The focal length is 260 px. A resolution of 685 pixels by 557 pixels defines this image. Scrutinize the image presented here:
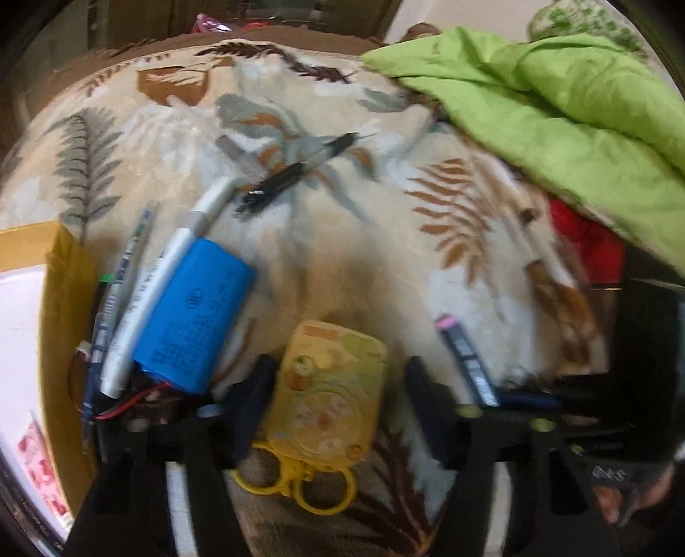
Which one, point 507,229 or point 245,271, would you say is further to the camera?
point 507,229

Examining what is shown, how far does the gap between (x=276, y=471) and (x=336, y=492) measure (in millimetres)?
30

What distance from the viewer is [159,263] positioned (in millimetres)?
100

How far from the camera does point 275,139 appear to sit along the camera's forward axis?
156 mm

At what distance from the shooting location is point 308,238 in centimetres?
14.7

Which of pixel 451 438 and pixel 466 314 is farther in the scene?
pixel 466 314

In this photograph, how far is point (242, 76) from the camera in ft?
0.605

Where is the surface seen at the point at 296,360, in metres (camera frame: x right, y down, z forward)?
(-0.019, 0.030, 0.107)

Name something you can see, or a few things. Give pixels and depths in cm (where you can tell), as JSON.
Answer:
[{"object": "silver marker", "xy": [155, 284], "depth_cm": 9.4}, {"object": "green quilt", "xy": [578, 112]}, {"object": "yellow-walled box", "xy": [64, 309]}, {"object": "blue battery pack", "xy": [197, 317], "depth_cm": 9.9}, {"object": "yellow toy case", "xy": [330, 394], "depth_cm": 10.4}]

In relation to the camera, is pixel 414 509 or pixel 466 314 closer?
pixel 414 509

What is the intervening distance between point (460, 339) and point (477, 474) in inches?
4.29

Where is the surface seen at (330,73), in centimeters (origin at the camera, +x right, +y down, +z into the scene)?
(-1.3, -28.0, 26.0)

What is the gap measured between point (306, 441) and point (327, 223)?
0.389 feet

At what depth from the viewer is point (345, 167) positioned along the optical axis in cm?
17.1

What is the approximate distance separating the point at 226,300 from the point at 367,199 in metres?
0.119

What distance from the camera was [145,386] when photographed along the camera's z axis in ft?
0.285

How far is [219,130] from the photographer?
15.1cm

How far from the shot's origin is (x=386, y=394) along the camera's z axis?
125mm
